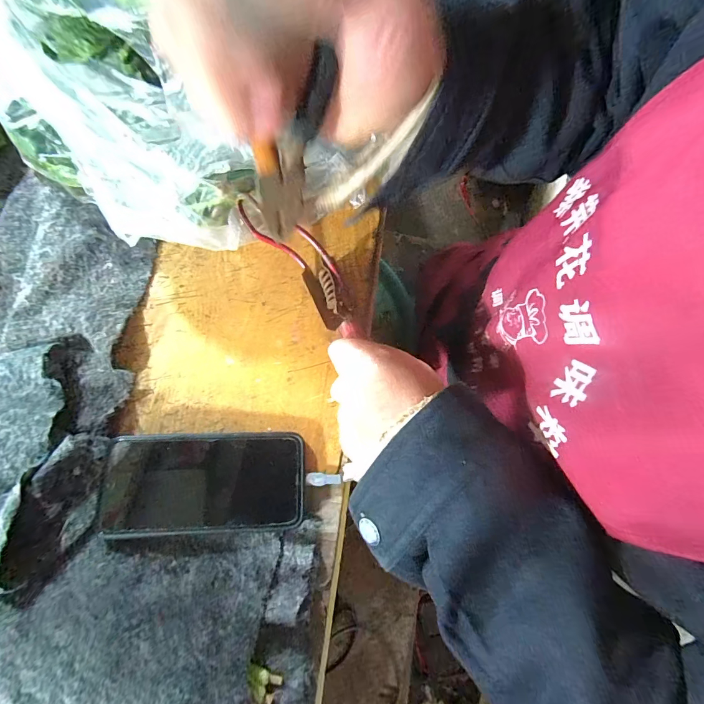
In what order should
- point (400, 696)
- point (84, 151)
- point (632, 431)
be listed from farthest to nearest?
point (400, 696)
point (84, 151)
point (632, 431)

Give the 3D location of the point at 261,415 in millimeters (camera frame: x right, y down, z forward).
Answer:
(-80, 56, 329)

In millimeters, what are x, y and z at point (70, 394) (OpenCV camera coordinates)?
(-249, 37, 329)

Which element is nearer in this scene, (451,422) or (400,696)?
(451,422)

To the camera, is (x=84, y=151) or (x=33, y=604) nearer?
(x=33, y=604)

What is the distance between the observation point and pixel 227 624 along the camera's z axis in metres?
0.278

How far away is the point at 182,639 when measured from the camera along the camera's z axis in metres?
0.257

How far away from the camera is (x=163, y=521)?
0.940 ft

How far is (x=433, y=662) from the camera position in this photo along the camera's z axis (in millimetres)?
1148

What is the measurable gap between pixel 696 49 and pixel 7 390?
516 mm

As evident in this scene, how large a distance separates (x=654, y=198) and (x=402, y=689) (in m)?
0.626

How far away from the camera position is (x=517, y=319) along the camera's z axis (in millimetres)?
267

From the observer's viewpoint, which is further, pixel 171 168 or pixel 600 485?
pixel 171 168

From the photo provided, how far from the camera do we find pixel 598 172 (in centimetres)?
23.7

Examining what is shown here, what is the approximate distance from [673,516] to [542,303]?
0.423ft

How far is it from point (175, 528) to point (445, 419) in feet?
0.726

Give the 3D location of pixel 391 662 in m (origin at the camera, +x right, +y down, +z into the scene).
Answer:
(0.054, 0.427, 0.512)

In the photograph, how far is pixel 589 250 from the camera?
20.4cm

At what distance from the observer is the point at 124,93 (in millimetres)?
295

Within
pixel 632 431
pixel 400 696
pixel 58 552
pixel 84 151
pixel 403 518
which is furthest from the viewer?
pixel 400 696

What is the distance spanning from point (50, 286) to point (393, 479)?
357 mm

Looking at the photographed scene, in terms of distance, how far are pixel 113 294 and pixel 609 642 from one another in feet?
1.431

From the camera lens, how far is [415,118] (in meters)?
0.183
